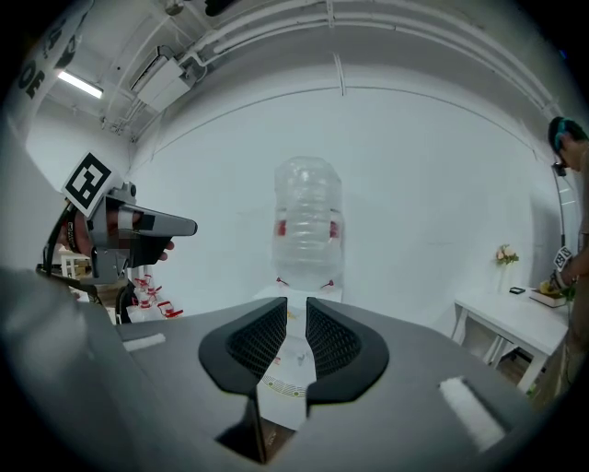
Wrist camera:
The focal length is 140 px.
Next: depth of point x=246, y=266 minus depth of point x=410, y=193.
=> About 20.9cm.
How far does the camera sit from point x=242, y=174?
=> 83.9cm, roughly.
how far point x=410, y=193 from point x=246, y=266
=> Around 98.2cm.
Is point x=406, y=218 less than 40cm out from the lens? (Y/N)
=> N
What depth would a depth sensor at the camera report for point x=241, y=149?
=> About 86.6cm from the camera.
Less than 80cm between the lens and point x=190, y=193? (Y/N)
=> N
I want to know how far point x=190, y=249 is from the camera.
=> It's roughly 93.0cm from the lens.
